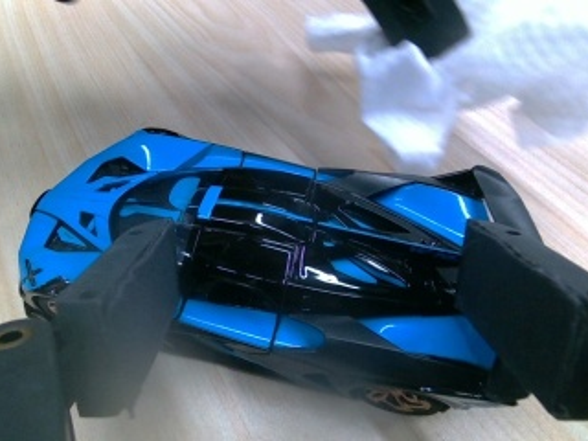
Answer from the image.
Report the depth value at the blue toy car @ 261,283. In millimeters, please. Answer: 99 millimeters
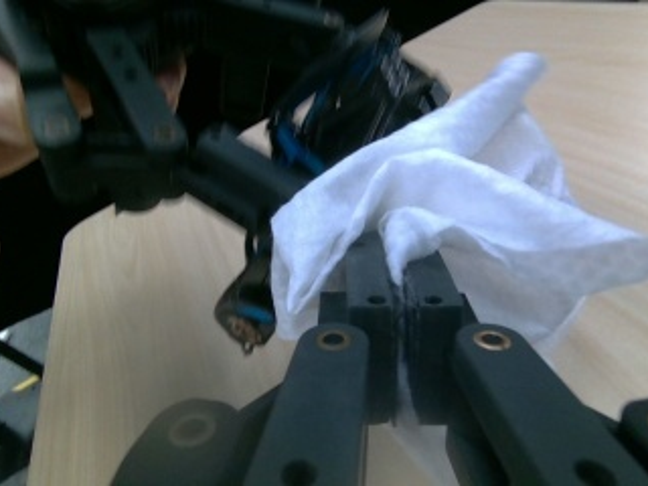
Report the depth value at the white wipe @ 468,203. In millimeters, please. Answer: 96 millimeters
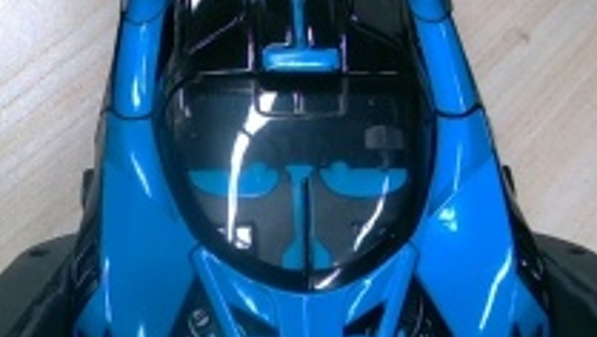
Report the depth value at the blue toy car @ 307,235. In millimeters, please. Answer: 80 millimeters
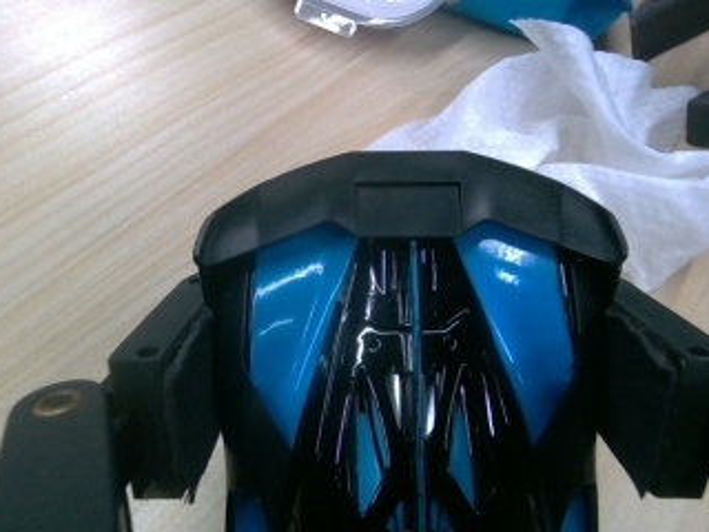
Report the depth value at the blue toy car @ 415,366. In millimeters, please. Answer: 76 millimeters
